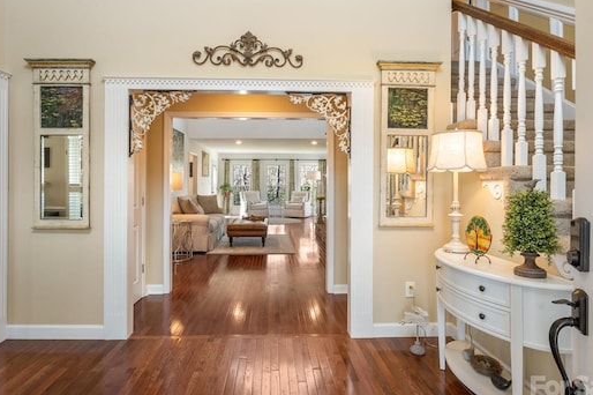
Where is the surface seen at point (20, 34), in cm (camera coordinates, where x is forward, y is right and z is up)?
(272, -228, 135)

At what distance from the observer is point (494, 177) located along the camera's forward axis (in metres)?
2.35

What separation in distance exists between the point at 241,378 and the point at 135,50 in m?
2.67

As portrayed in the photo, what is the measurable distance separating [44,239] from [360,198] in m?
2.66

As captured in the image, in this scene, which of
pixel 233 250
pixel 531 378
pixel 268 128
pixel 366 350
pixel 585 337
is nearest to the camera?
pixel 585 337

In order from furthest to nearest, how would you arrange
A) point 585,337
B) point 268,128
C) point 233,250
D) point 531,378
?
point 268,128, point 233,250, point 531,378, point 585,337

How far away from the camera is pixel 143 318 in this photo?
323 cm

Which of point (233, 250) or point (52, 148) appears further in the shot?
point (233, 250)

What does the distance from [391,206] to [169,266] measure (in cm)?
268

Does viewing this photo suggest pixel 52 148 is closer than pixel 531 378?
No

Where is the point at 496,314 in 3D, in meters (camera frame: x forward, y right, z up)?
(1.75, 0.99, -0.58)

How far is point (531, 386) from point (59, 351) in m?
3.19

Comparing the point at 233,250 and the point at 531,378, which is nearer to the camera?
the point at 531,378

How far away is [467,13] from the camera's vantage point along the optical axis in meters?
2.78

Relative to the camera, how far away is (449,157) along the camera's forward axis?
2.23 m

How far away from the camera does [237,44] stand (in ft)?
9.32

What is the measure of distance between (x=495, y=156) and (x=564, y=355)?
1.24 meters

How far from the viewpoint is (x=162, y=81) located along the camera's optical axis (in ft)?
9.15

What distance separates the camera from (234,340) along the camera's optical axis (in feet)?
9.12

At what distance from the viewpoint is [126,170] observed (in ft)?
9.09

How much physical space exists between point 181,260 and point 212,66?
12.3 feet

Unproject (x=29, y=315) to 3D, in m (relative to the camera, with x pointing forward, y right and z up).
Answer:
(2.72, -2.21, -0.98)

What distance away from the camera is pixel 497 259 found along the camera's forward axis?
213 centimetres
